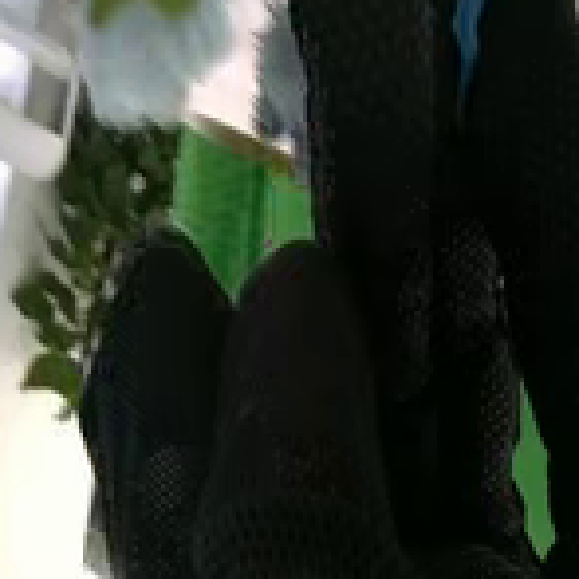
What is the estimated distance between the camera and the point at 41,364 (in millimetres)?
2614

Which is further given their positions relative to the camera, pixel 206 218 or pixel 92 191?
pixel 92 191

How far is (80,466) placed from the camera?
310.3cm

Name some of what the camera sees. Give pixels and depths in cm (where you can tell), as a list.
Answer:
- pale flower (155,37): 13.6 cm
- grey bloom (281,68)

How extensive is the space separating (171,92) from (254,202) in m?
1.194

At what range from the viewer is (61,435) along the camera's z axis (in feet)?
9.624

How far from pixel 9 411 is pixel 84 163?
870 millimetres

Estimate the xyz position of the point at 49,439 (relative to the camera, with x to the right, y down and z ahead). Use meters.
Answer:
(-1.445, 0.514, 2.855)

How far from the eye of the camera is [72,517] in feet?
10.201

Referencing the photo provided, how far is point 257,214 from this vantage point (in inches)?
51.95

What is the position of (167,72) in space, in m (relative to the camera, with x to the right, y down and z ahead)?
(-0.036, -0.037, 0.139)

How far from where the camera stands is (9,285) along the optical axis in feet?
8.261

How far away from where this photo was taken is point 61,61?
2476 millimetres

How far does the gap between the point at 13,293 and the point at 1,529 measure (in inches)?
30.52

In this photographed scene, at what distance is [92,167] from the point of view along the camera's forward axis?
259.5cm

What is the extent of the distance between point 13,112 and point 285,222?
1838 mm
